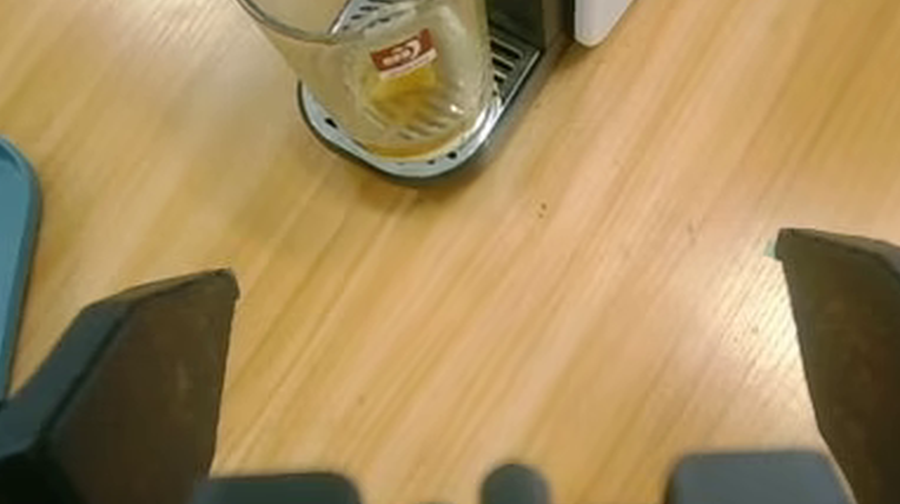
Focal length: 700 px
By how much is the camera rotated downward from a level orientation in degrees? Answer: 69
